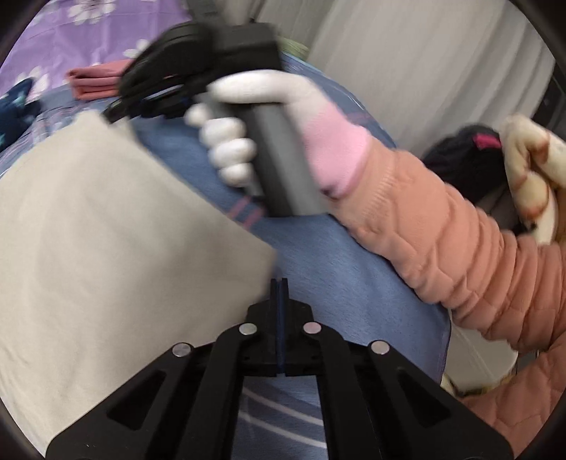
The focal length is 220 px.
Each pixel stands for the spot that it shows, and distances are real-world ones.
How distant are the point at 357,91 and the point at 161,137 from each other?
1004mm

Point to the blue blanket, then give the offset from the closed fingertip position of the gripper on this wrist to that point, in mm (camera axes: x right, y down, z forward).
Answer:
[318, 268], offset (27, -9, 17)

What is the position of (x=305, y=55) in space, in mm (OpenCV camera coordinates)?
(117, -810, 763)

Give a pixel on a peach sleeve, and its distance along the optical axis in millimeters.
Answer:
[442, 230], 150 millimeters

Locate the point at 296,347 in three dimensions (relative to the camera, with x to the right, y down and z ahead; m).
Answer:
(0.006, 0.042, 0.071)

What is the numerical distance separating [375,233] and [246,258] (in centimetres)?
10.5

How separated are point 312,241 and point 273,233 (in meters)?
0.030

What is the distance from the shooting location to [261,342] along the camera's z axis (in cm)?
7.3

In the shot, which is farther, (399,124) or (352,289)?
(399,124)

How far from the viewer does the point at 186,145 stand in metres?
0.170

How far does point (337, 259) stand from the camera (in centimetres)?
15.9

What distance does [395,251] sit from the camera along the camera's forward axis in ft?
0.537

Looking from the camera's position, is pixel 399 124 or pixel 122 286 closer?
pixel 122 286

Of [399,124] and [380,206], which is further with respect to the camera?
[399,124]

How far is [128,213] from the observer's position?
11.2 cm

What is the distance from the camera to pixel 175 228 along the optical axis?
0.122 metres

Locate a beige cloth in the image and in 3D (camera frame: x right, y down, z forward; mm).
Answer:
(105,241), at (-103, 6, 99)

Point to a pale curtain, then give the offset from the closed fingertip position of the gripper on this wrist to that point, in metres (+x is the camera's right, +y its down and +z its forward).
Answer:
[424, 71], offset (0.652, -0.755, 0.487)

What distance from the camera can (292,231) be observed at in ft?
0.519

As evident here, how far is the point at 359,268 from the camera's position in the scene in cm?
16.3

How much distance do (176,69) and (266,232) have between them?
131mm
